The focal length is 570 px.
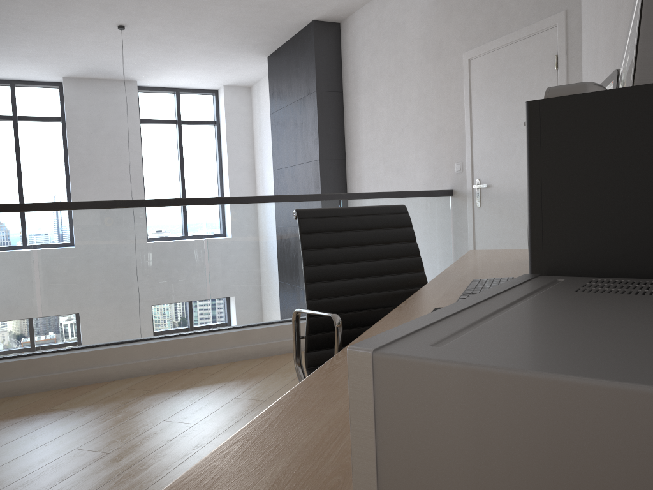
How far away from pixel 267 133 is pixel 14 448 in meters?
6.59

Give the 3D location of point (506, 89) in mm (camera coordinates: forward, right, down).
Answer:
(3954, 1255, -1090)

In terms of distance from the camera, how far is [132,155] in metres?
8.39

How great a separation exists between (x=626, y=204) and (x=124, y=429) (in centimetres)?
264

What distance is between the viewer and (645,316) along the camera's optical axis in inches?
11.9

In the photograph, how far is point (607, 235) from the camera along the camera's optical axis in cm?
47

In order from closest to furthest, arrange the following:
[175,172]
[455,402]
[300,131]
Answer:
[455,402]
[300,131]
[175,172]

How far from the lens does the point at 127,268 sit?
11.7 ft

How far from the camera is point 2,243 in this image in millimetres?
3267

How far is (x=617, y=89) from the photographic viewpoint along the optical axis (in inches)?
18.2

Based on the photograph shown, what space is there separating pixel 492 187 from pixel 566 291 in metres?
3.92

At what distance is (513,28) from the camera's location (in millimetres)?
3856

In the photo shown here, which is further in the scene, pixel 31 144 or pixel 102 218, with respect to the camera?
pixel 31 144

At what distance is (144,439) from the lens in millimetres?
2515

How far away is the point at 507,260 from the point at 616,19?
949mm

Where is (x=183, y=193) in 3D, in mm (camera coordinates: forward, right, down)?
(9055, -2282, -832)

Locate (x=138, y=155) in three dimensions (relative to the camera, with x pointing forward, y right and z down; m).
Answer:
(8.42, -2.80, -1.32)

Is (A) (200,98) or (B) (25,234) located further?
(A) (200,98)

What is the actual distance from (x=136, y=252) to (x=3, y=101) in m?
6.01

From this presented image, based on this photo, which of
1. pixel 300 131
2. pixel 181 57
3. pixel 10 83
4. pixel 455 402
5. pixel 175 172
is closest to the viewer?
pixel 455 402

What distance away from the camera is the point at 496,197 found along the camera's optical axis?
4113mm

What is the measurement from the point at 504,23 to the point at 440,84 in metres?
0.79

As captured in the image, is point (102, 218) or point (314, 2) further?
point (314, 2)
